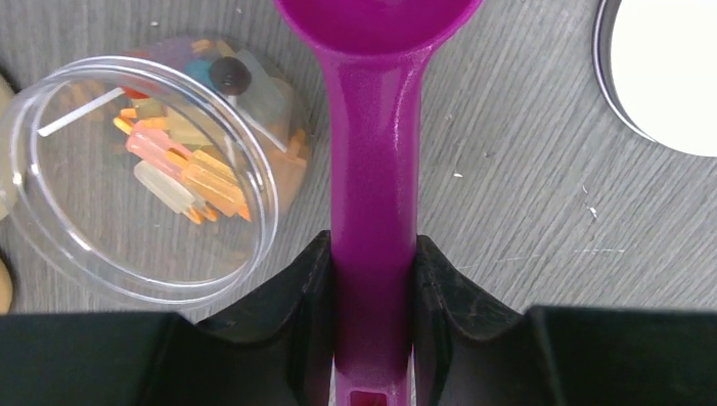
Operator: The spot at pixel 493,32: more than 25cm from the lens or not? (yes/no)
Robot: no
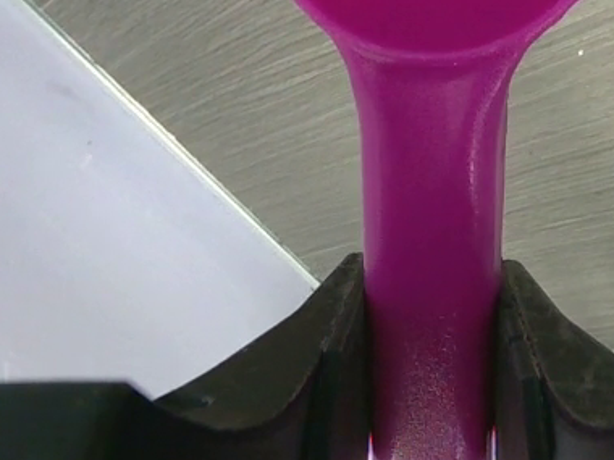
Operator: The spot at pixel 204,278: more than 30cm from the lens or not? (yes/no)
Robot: yes
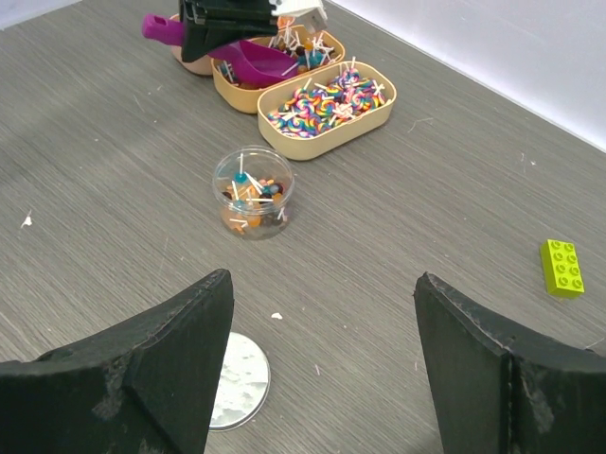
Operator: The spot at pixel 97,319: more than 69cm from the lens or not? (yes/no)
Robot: no
